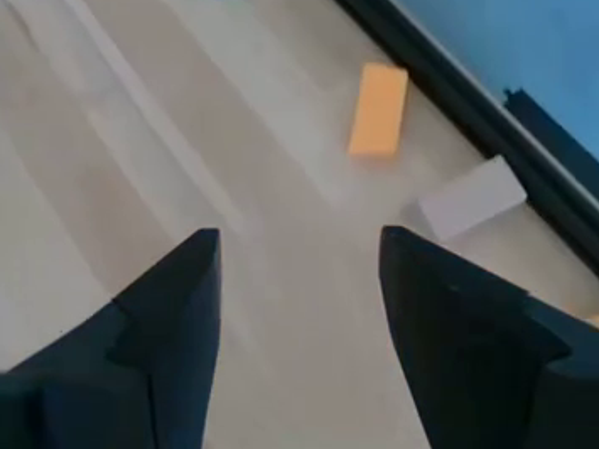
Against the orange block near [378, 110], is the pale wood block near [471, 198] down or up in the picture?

Down

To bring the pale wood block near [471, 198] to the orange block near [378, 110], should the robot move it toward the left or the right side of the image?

Left

